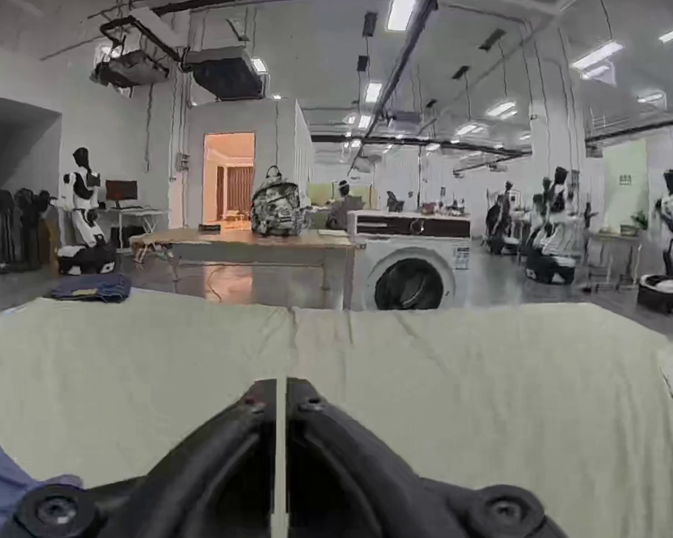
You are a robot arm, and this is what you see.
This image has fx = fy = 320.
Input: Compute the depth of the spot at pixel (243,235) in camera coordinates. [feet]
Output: Roughly 4.7ft.
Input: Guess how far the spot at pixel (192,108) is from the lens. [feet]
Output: Roughly 18.7ft.
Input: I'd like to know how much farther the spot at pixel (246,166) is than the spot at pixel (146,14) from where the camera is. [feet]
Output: Roughly 12.2ft.
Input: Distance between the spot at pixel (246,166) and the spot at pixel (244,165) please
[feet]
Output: Roughly 0.2ft.
